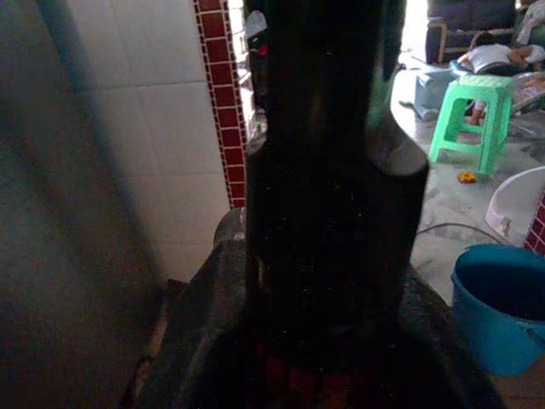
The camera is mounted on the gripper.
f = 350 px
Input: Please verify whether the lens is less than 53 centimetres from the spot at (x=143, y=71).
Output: no
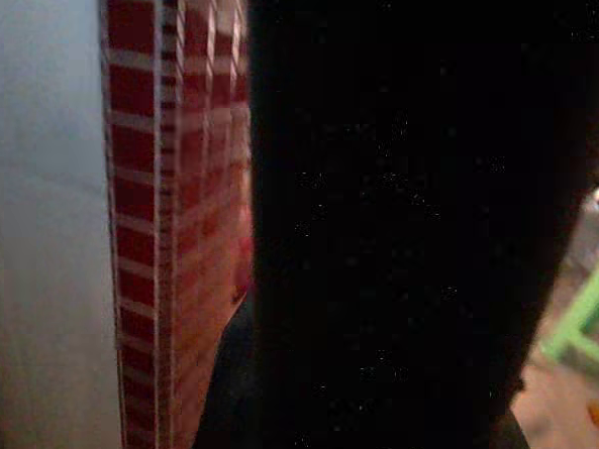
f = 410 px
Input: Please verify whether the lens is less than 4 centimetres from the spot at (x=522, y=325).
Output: no
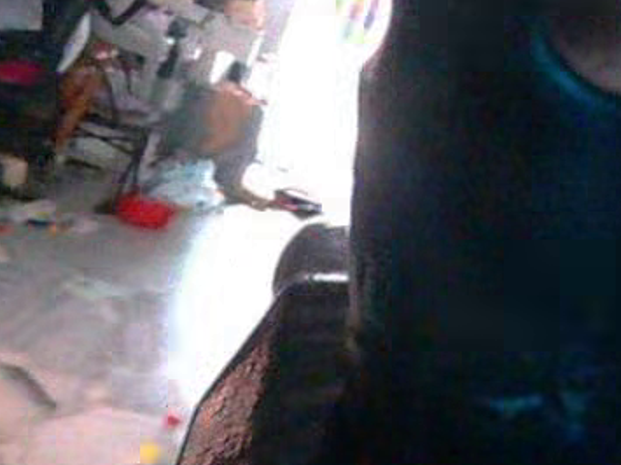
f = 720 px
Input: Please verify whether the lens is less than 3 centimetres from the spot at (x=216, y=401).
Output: no
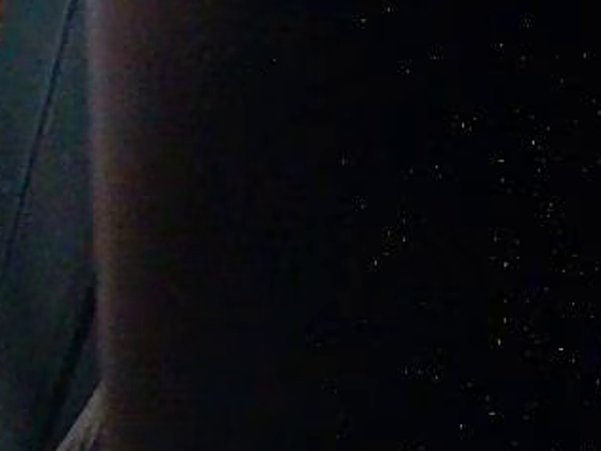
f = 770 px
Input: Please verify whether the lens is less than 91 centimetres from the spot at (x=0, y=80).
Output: yes
